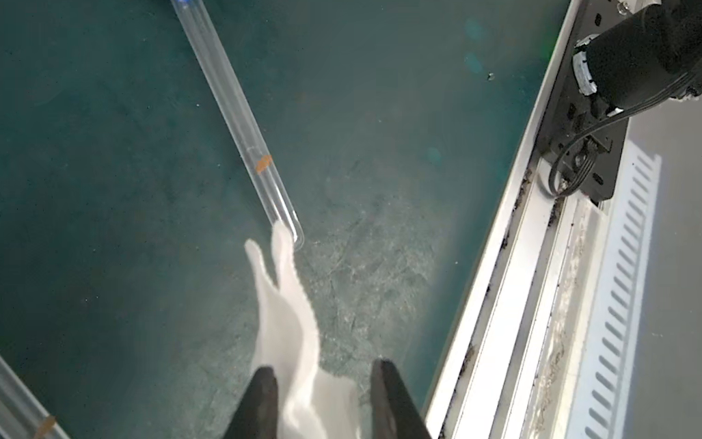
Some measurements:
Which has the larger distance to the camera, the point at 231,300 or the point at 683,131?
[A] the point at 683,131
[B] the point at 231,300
[A] the point at 683,131
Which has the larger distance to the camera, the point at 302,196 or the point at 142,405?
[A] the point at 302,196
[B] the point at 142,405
[A] the point at 302,196
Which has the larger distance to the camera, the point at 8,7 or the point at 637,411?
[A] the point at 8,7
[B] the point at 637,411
[B] the point at 637,411
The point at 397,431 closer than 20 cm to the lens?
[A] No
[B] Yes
[B] Yes
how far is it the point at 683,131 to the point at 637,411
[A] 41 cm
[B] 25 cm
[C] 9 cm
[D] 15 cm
[B] 25 cm
